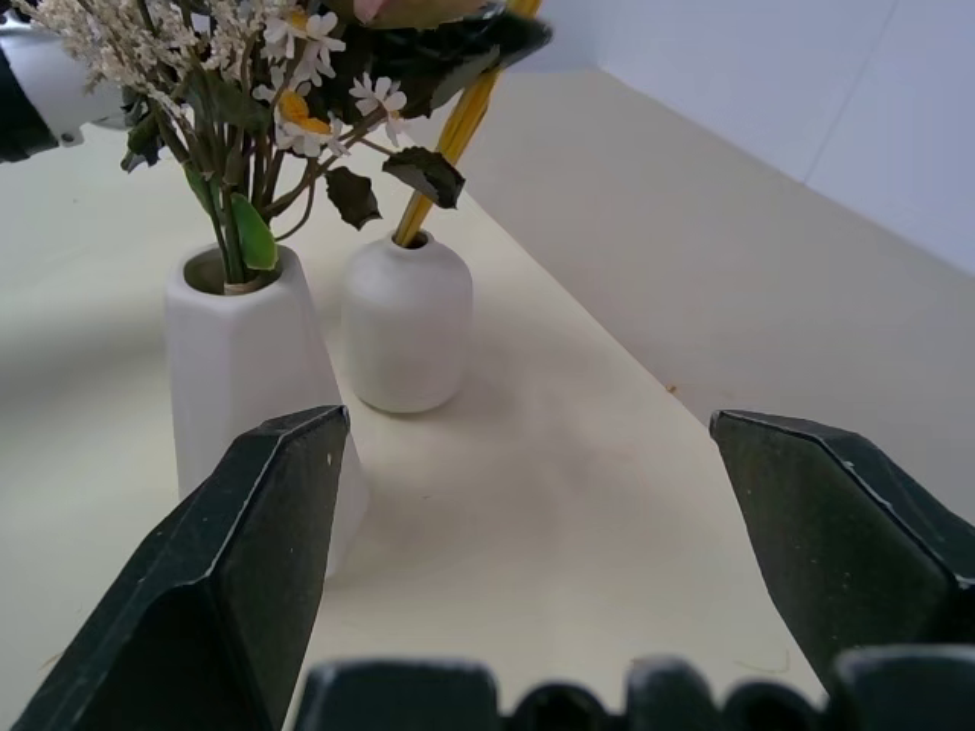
If the photo were cut along a vertical line running between the short rounded white vase and the slim bouquet, which piece would hold the short rounded white vase, the left or right one? right
If a detector's box for the short rounded white vase landed squarely on the slim bouquet, is the box displaced to the left or right of where it belongs? left
Scanning the photo bottom row first and moving up, which gets encountered earlier, the short rounded white vase or the slim bouquet? the short rounded white vase
If y increases upward from the bottom of the image, is the y of the short rounded white vase minus the y of the slim bouquet positive or negative? negative
